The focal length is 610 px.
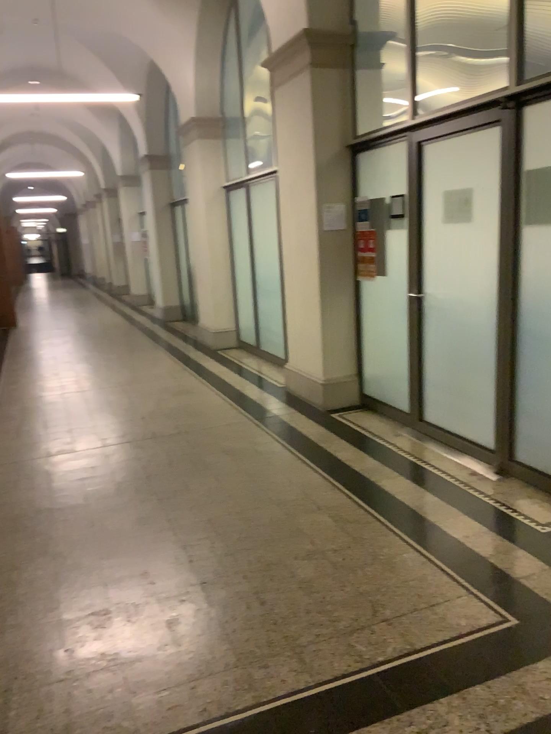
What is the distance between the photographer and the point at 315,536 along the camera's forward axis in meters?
3.11

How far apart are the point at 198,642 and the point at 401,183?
3.19m

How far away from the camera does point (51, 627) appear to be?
2.47 m

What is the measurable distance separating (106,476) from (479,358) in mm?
2492

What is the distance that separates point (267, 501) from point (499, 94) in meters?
2.59

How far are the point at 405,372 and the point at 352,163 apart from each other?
173 centimetres

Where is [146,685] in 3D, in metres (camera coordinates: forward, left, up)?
(2.13, 0.45, -1.14)

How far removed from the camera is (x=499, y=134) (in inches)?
130

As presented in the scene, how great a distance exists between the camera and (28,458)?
4398 mm

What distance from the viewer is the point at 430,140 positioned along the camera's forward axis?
389cm

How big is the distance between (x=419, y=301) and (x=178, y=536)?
225cm

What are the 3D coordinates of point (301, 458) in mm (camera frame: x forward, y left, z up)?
(4168, -184, -681)

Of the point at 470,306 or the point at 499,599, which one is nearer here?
the point at 499,599

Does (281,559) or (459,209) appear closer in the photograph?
(281,559)

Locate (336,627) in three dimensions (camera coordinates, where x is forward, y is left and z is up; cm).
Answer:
(238, -24, -105)

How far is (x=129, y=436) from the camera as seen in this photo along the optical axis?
4.79 metres

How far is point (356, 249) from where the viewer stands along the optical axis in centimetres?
489

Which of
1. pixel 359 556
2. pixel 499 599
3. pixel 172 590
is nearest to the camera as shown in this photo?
pixel 499 599

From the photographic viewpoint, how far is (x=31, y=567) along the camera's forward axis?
2936 mm

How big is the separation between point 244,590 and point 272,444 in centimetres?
186

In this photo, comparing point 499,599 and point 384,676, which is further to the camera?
point 499,599

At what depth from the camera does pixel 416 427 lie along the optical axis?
14.7 ft

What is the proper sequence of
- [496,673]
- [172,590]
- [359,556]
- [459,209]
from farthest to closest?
1. [459,209]
2. [359,556]
3. [172,590]
4. [496,673]
